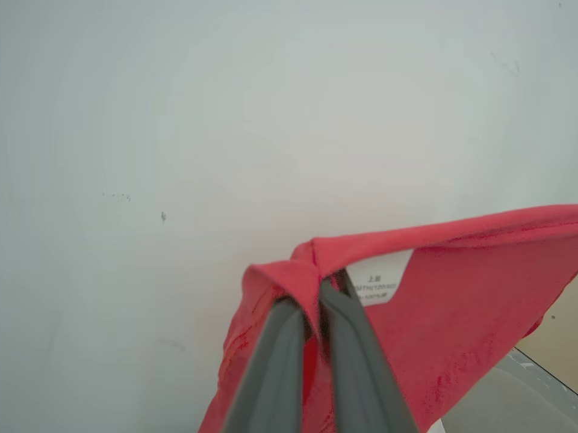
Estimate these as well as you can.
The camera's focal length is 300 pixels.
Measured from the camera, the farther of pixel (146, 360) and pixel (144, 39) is pixel (146, 360).
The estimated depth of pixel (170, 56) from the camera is 188 mm.
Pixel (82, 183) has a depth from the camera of 207 mm.
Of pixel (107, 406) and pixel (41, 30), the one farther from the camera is pixel (107, 406).
